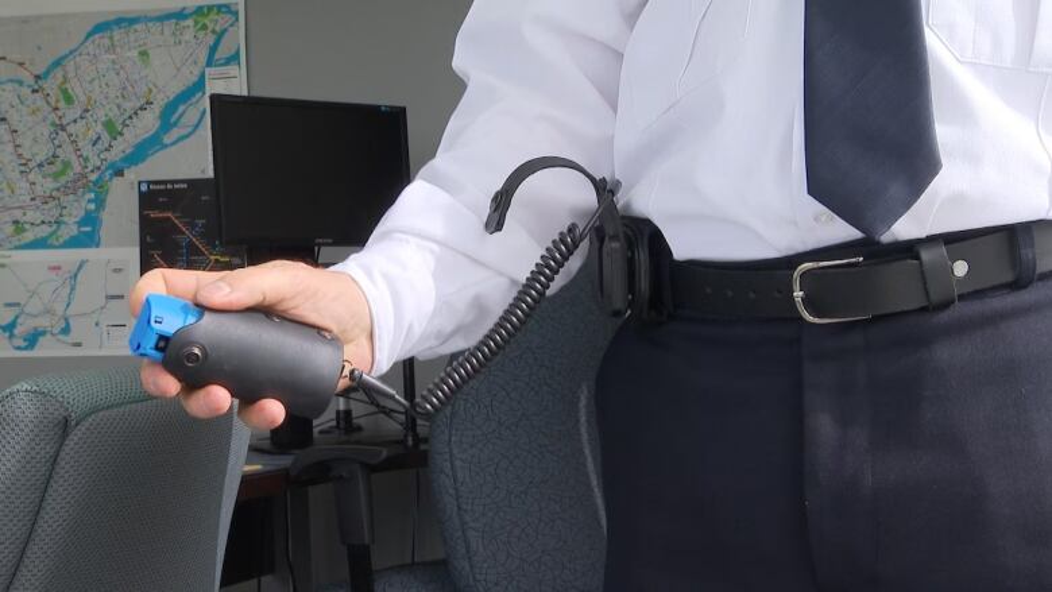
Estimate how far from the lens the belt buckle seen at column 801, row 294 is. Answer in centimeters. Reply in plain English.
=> From where the picture was taken, the belt buckle seen at column 801, row 294 is about 121.2 centimeters away.
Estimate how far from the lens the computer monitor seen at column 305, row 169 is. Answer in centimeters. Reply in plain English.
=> From where the picture was taken, the computer monitor seen at column 305, row 169 is about 330.3 centimeters away.
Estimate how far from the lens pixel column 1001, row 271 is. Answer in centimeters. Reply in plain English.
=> From where the picture was taken, pixel column 1001, row 271 is about 117.9 centimeters away.
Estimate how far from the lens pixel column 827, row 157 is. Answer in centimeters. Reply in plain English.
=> From where the picture was taken, pixel column 827, row 157 is about 117.4 centimeters away.
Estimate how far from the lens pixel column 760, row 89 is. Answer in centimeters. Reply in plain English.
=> From where the picture was taken, pixel column 760, row 89 is about 124.6 centimeters away.
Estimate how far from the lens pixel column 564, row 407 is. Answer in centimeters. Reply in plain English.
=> From where the picture was taken, pixel column 564, row 407 is about 236.8 centimeters away.
